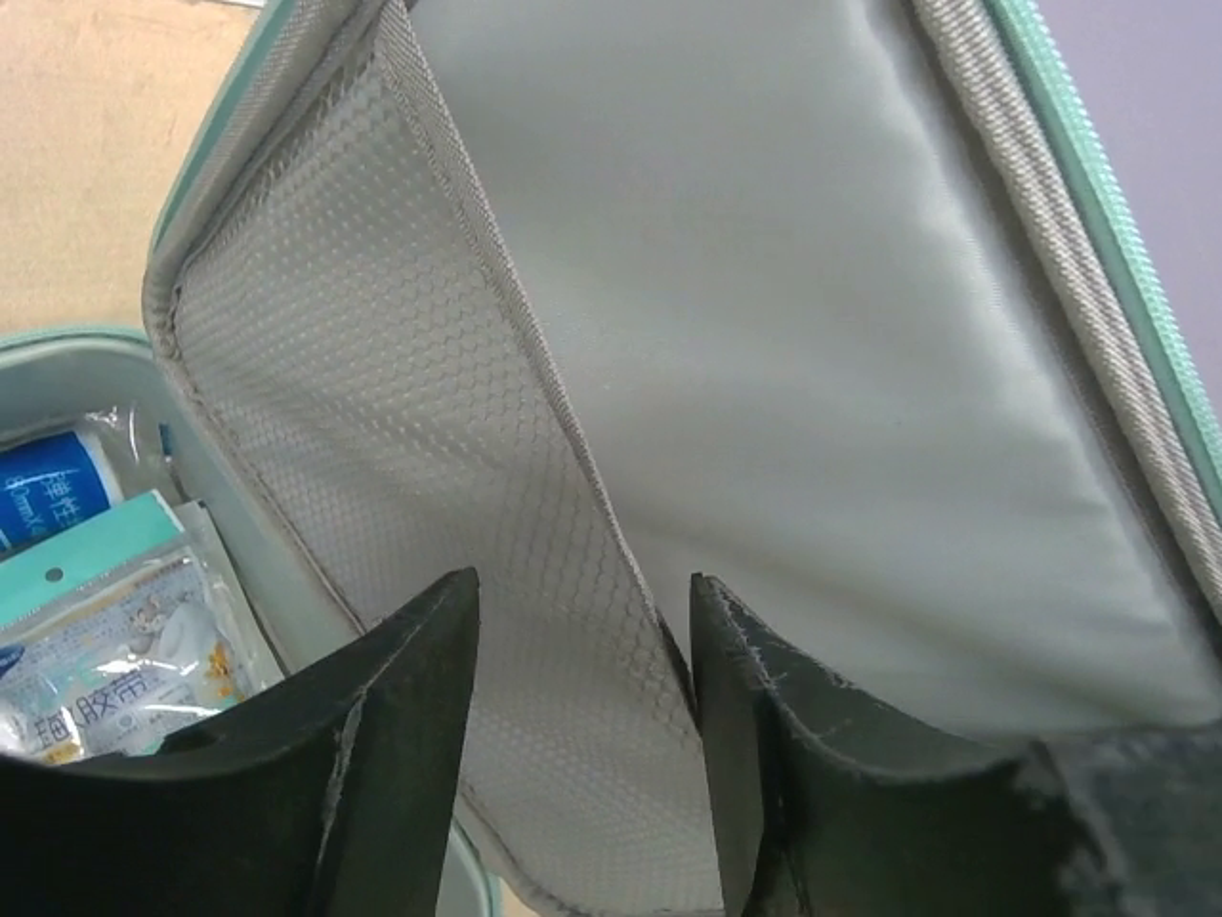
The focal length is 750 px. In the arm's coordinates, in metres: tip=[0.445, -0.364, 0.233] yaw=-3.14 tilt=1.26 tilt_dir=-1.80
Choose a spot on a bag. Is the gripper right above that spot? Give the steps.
Bag: at (829, 281)
Going straight down, the gripper lands at: (494, 610)
Error right in the image: about 0.008 m
Error up in the image: about 0.043 m
Image right, in the arm's axes = (cos(yaw), sin(yaw)) = (cos(-3.14), sin(-3.14)) = (-1.000, -0.002)
Image up, in the arm's axes = (-sin(yaw), cos(yaw)) = (0.002, -1.000)
Move = error right * image right + error up * image up = 0.008 * (-1.000, -0.002) + 0.043 * (0.002, -1.000) = (-0.008, -0.043) m
Target = tip + move = (0.445, -0.364) + (-0.008, -0.043) = (0.437, -0.407) m
Distance to move = sqrt((-0.008)^2 + (-0.043)^2) = 0.044 m
Lined up (within 0.02 m)? 0.044 >= 0.02, so no
